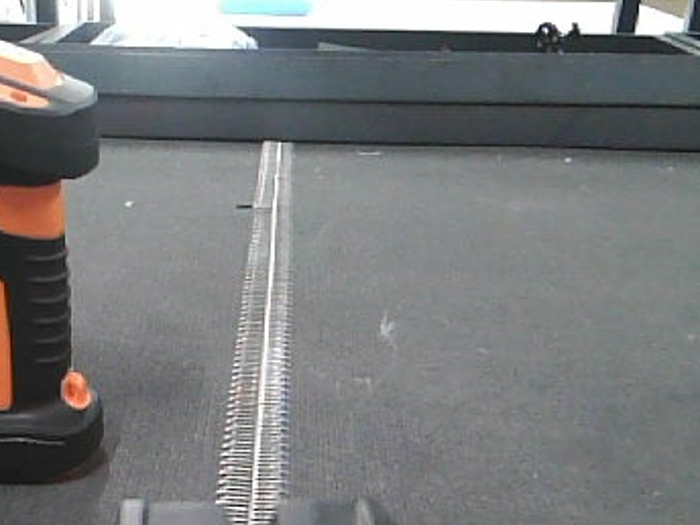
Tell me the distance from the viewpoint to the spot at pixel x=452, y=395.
19.7 inches.
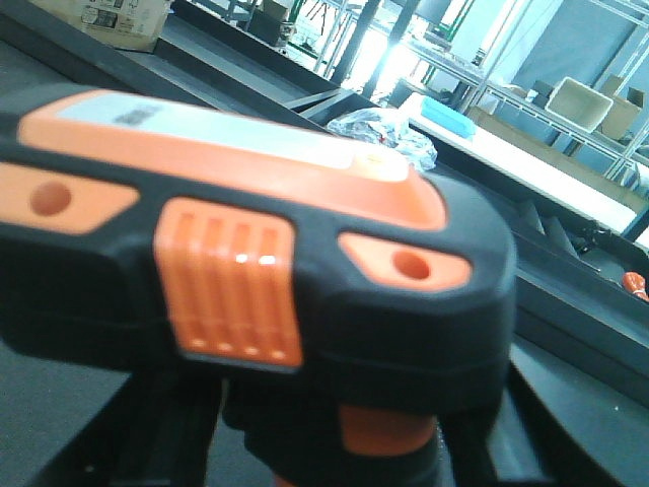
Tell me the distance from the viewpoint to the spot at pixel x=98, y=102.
3.5 inches.
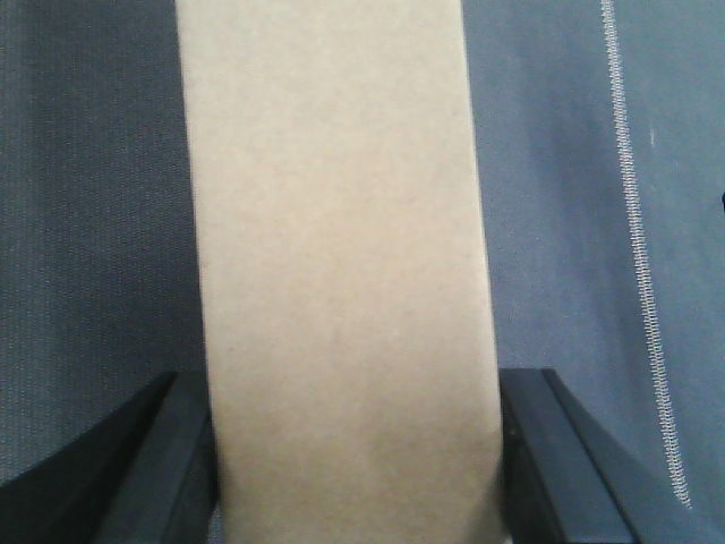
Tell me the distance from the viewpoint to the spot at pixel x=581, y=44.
23.2 inches.
